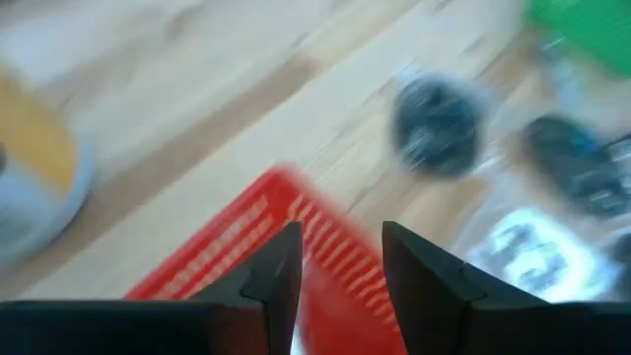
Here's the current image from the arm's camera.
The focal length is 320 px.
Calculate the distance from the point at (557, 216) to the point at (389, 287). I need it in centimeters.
About 22.4 cm

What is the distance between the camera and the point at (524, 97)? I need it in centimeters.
About 29.4 cm

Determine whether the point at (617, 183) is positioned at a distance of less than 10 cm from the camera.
No

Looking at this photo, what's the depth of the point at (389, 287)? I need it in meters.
About 0.096 m

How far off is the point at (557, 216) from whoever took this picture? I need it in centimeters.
About 24.7 cm

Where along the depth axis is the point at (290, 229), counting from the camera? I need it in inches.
About 3.8 in

